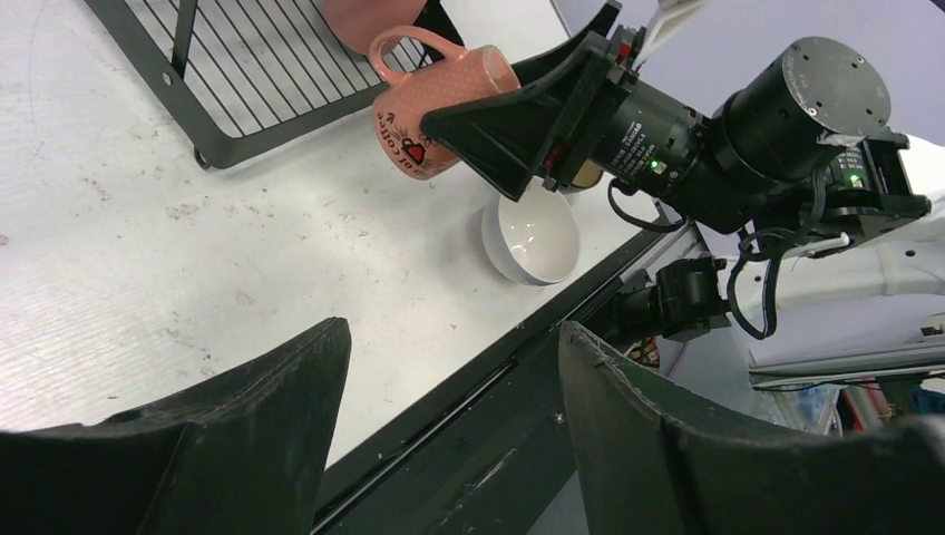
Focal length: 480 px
Q: Horizontally, is the gripper to the left or right of the white bowl at x=529, y=227 in the frame?
A: Left
Q: What depth direction, closer to the camera or farther from it, takes the mug at x=474, y=75 to the white bowl at x=529, y=227?
A: Farther
Q: To reach the dish rack at x=251, y=73, which way would the mug at x=474, y=75 need to slide across the image, right or left?
A: Left
Q: On the screen, to get to the white bowl at x=529, y=227, which vertical direction does the mug at x=474, y=75 need to take?
A: Down
Q: The white bowl at x=529, y=227 stays where it is. Does the dish rack at x=251, y=73 need to move up or down in the image to get there?
A: Down
